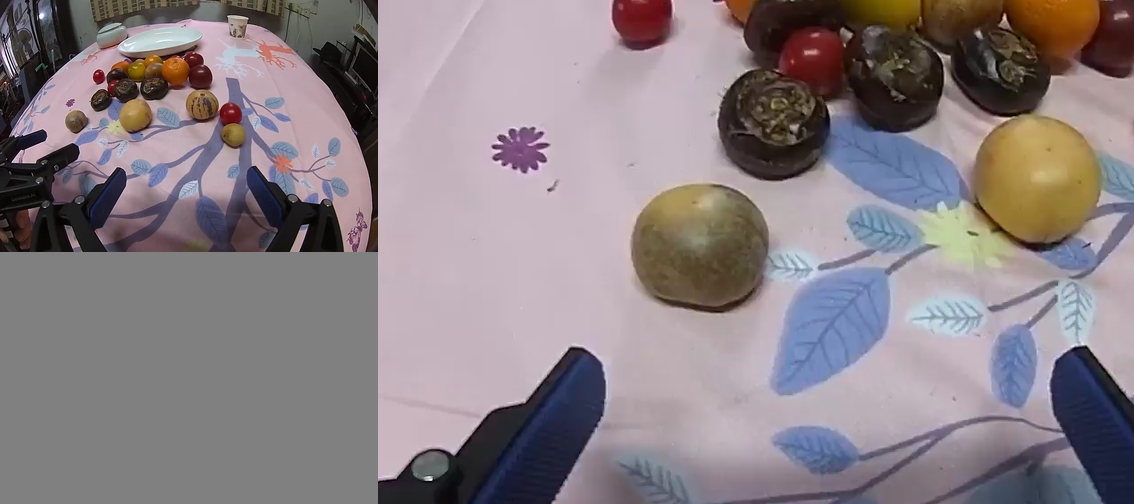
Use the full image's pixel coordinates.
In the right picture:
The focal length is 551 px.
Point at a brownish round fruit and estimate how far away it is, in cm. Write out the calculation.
Position in the image: (699, 246)
Edges: (632, 235), (768, 256)
Apparent span = √((768 − 632)² + (256 − 235)²) = 138 px
Real span ≈ 4.0 cm
Distance = focal length × real span / apparent span = 551 × 4.0 / 138 = 16.0 cm
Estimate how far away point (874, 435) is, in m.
0.138
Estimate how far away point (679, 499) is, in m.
0.125
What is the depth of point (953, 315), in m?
0.164
